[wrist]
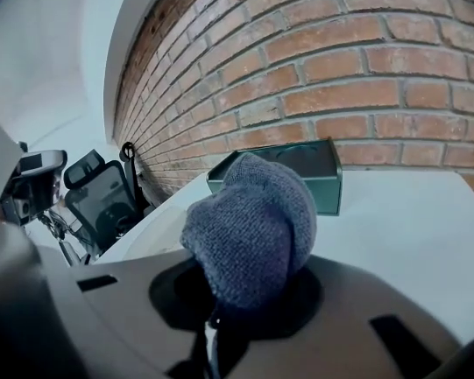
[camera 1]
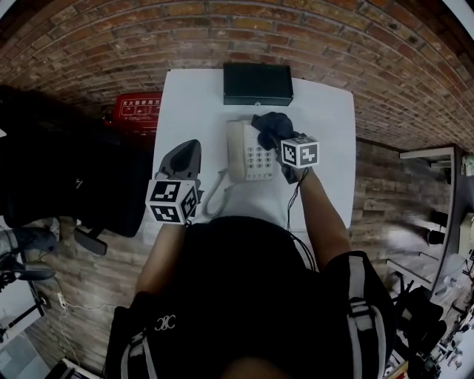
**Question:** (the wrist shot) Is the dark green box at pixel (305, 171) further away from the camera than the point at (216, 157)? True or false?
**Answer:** false

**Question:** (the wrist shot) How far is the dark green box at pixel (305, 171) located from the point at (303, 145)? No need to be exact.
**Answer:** roughly 11 cm

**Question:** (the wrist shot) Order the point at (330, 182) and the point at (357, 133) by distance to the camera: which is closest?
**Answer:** the point at (330, 182)

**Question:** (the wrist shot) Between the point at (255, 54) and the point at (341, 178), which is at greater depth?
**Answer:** the point at (255, 54)

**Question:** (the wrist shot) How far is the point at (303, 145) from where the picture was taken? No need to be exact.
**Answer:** roughly 26 cm

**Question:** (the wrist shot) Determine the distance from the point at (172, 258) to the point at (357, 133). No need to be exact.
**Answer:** roughly 33 cm

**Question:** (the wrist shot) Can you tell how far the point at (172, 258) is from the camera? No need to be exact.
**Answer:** roughly 7 cm

